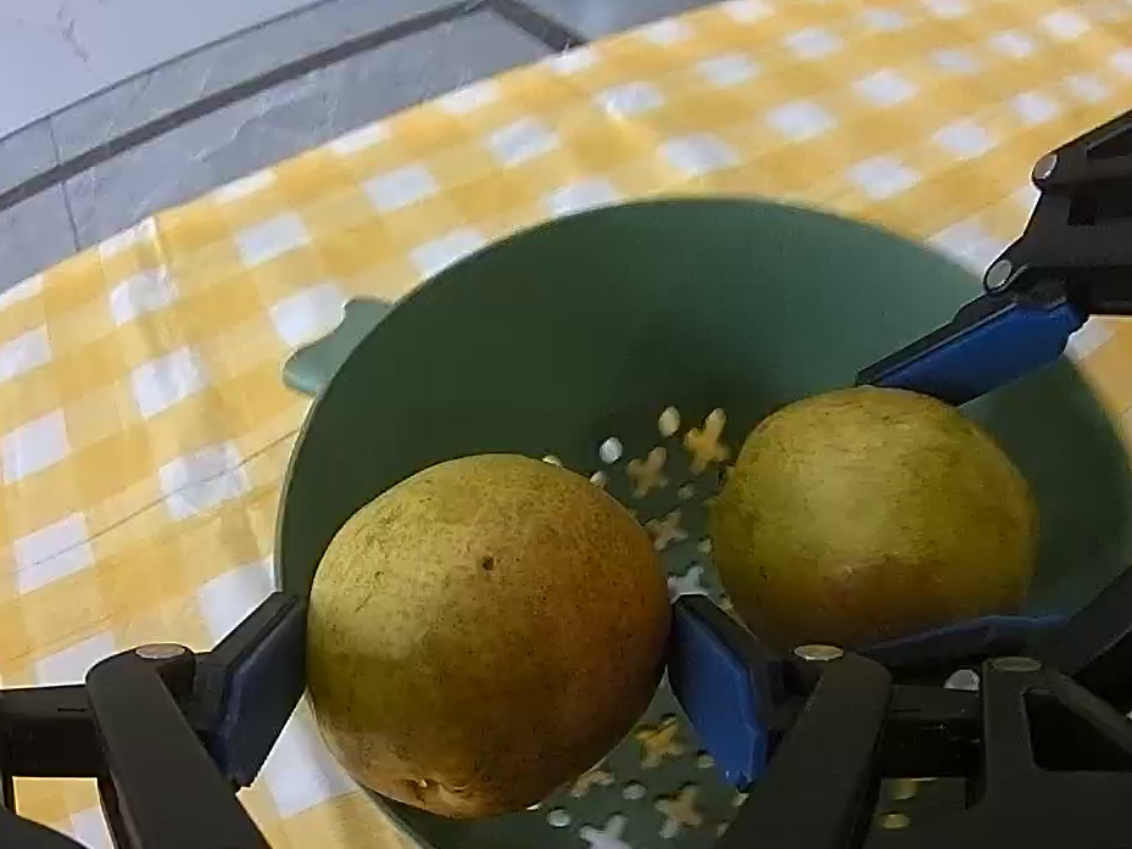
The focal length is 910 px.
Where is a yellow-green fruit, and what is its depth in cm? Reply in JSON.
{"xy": [489, 613], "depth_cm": 12.3}
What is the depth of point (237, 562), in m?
0.280
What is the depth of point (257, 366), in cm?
33.8
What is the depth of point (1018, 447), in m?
0.208
